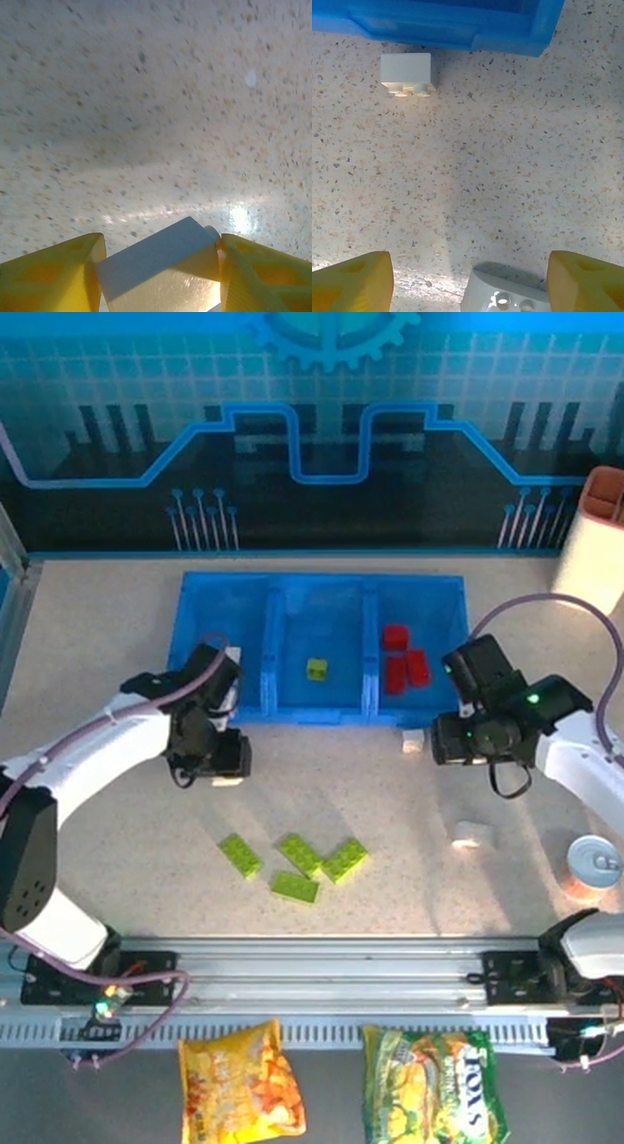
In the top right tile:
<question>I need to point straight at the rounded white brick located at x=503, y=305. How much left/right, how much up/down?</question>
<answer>right: 24mm, then down: 117mm</answer>
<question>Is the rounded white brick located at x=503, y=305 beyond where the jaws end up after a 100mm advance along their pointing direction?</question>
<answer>no</answer>
